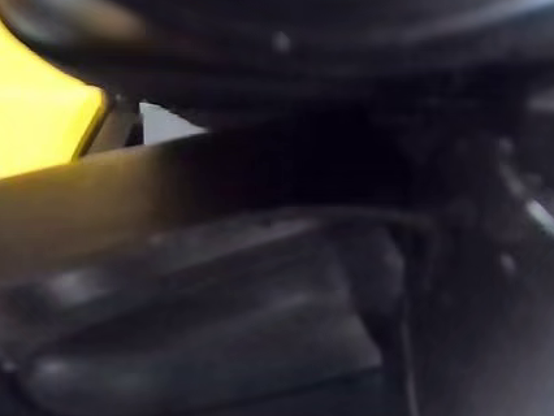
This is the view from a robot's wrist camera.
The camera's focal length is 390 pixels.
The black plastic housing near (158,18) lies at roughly 2.0 in from the camera.
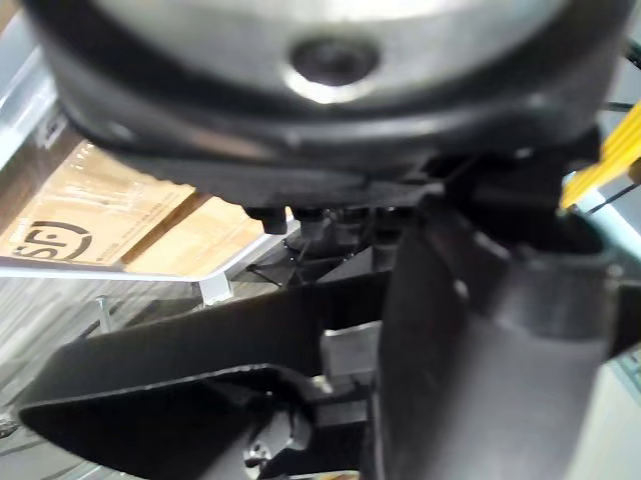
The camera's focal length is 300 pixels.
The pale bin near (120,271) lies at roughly 18.1 in from the camera.
